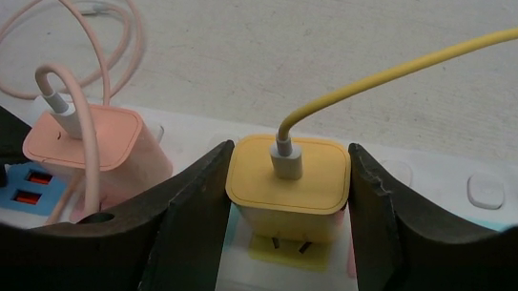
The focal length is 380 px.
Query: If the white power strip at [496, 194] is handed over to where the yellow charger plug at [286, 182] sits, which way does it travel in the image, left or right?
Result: Left
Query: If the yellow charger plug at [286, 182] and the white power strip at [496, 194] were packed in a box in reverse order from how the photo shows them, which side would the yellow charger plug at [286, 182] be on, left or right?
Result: Right
